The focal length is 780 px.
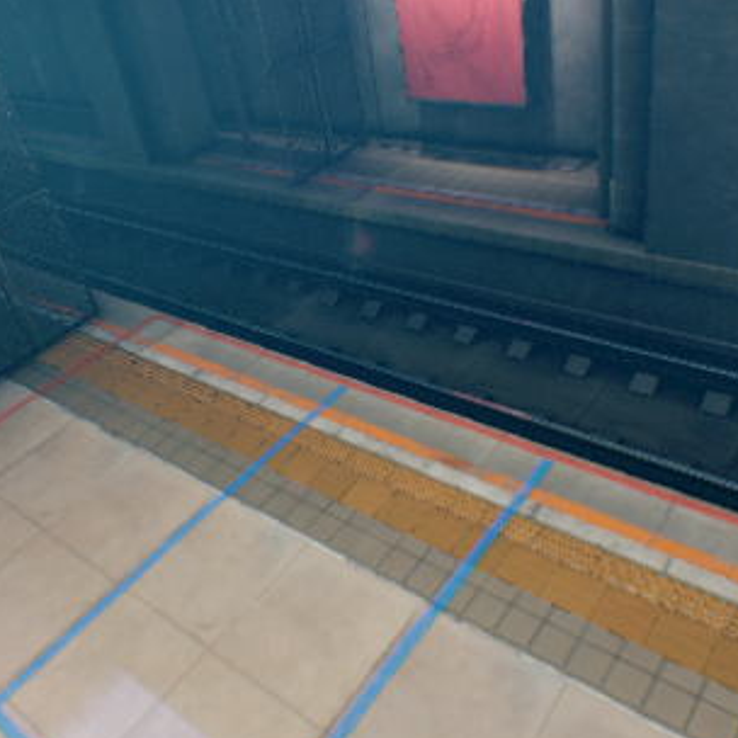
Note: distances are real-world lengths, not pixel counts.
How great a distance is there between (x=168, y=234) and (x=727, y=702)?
14.8m

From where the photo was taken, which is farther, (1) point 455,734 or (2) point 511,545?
(2) point 511,545

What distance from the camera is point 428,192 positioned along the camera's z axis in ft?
50.0

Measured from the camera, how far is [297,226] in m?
16.7

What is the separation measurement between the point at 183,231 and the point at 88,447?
9746 millimetres

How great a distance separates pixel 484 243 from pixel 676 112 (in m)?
4.10

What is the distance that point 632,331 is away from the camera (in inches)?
498

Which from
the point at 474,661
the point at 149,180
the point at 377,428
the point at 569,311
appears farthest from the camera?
the point at 149,180

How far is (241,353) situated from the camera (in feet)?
38.7

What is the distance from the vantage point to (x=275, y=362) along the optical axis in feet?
37.5

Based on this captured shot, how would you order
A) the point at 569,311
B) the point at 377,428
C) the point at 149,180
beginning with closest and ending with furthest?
the point at 377,428
the point at 569,311
the point at 149,180

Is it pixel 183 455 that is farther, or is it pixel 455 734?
pixel 183 455

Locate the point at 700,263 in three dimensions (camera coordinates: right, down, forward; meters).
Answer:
(4.89, -1.59, 11.70)

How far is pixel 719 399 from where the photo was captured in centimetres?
1094

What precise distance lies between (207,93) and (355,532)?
50.9 feet

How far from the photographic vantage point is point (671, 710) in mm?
6552

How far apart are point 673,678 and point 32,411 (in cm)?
909

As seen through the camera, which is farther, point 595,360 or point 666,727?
point 595,360

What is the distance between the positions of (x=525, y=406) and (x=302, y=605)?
5.14 meters

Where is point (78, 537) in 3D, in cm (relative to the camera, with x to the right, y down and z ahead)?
(-345, 199, 913)

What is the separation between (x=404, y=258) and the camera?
15.1m

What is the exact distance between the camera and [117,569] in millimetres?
8652

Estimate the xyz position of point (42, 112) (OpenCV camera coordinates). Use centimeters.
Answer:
(-1094, -858, 2524)
